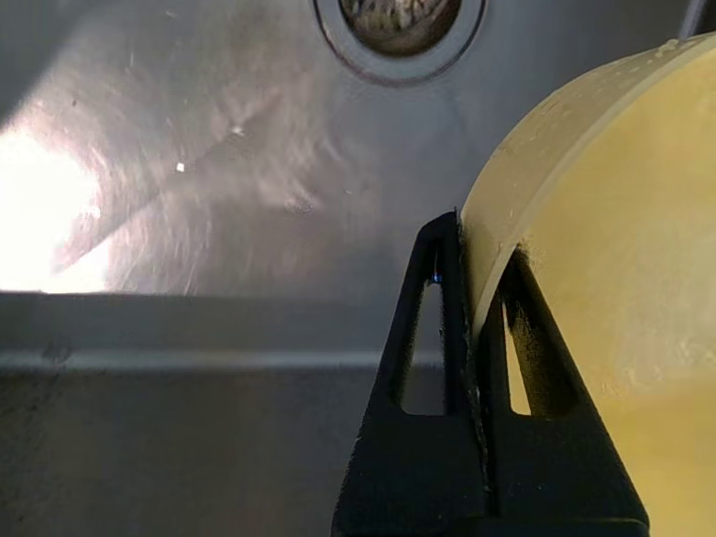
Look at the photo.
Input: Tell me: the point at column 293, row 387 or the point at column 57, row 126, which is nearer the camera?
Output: the point at column 57, row 126
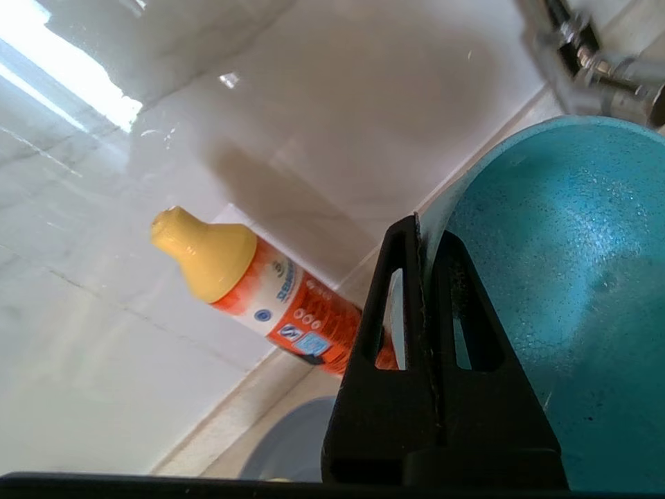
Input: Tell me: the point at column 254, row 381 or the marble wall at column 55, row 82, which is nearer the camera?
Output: the marble wall at column 55, row 82
